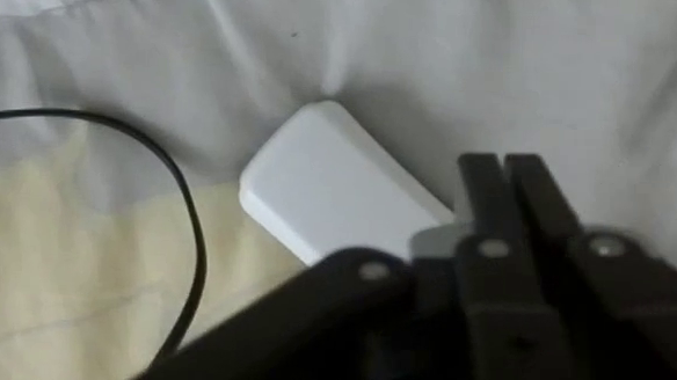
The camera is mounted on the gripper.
Depth of pixel (510, 363) from the viewer?
1. 6 in 2. 4 in 3. 10 in
-> 2
If I'm looking through this camera, how far away is the white remote control at pixel (337, 183)?
1. 4 in 2. 11 in 3. 7 in 4. 18 in
-> 2
Is pixel (136, 187) at less than 30 in from the camera?
1. No 2. Yes
-> 2
Distance, pixel (503, 42) to the white remote control at pixel (337, 183)?
1. 3 in 2. 2 in 3. 5 in
-> 1
